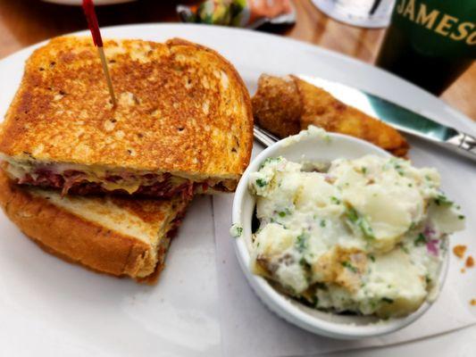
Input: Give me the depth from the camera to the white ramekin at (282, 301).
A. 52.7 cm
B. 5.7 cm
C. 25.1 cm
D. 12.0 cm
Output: C
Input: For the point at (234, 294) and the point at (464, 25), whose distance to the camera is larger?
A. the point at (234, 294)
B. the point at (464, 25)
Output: B
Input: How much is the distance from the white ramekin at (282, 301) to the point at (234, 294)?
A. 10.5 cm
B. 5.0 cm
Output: B
